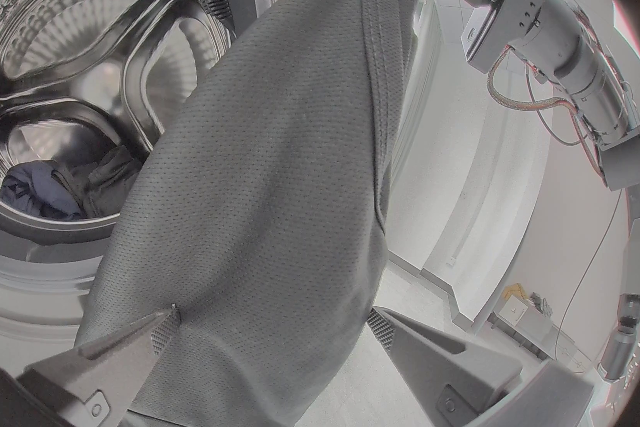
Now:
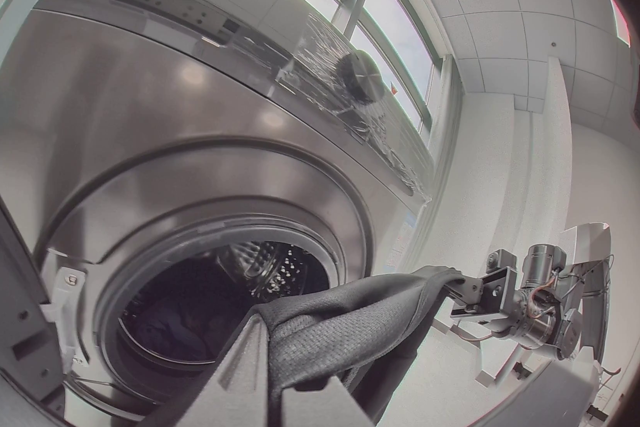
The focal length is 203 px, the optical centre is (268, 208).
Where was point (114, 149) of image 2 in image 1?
out of view
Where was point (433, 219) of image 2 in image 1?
[403, 159]
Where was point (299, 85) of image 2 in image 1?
out of view
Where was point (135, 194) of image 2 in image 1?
out of view
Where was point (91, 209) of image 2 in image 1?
out of view
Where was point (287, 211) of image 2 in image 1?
out of view
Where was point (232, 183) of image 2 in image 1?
out of view
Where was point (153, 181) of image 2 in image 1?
out of view
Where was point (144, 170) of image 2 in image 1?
out of view
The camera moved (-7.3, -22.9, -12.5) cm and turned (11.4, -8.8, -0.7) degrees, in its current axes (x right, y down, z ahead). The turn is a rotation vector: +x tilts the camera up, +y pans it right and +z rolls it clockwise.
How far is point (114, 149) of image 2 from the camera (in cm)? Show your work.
Match in image 1: out of view, so can't triangulate
Depth ≈ 11.5 cm
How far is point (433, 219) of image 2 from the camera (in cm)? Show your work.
Match in image 1: (403, 159)
Lens distortion: too large to triangulate
Depth ≈ 162.8 cm
